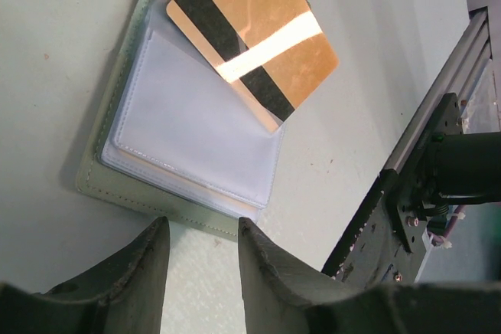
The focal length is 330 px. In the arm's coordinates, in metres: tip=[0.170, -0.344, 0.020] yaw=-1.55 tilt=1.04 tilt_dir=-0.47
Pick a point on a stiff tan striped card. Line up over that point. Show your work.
Stiff tan striped card: pixel (259, 38)
Where the gripper would land: (185, 221)
Gap right in the image: about 0.027 m
Gap up in the image: about 0.086 m
Image right, in the arm's axes = (cos(yaw), sin(yaw)) = (cos(-1.55), sin(-1.55)) = (0.021, -1.000)
Image up, in the arm's axes = (-sin(yaw), cos(yaw)) = (1.000, 0.021)
Move = gap right * image right + gap up * image up = 0.027 * (0.021, -1.000) + 0.086 * (1.000, 0.021) = (0.087, -0.025) m
Target = tip + move = (0.170, -0.344) + (0.087, -0.025) = (0.257, -0.369) m
Distance to move = sqrt(0.087^2 + (-0.025)^2) = 0.091 m
Lined up before the move (within 0.02 m)? 0.091 >= 0.02, so no
